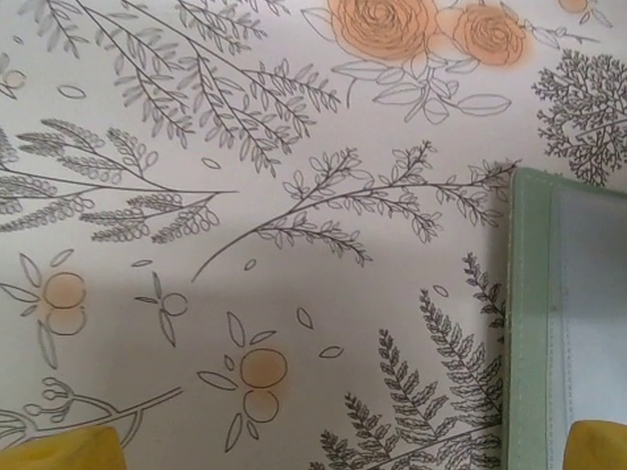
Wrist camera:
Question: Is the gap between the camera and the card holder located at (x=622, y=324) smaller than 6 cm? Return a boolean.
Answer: false

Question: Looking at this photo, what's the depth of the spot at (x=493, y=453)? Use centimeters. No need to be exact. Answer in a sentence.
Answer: It's roughly 14 cm from the lens.

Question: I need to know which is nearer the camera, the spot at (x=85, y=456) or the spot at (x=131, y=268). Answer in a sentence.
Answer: It looks like the spot at (x=85, y=456) is nearer.

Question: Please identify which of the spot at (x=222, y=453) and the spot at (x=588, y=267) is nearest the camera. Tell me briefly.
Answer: The spot at (x=222, y=453).

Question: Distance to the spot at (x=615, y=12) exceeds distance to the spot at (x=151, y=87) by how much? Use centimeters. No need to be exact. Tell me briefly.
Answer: 4 cm, approximately.

